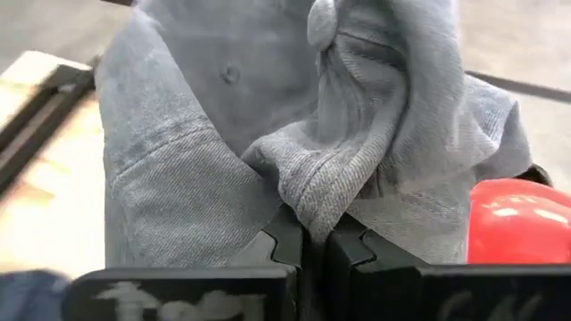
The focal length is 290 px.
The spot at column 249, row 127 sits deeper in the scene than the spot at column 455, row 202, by 3.9 centimeters.
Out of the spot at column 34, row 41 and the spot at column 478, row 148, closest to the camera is the spot at column 478, row 148.
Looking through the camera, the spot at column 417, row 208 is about 9.8 centimeters away.
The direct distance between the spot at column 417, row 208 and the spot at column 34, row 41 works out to 238.9 centimeters.
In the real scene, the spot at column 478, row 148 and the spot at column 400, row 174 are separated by 2.8 centimeters, point to point.
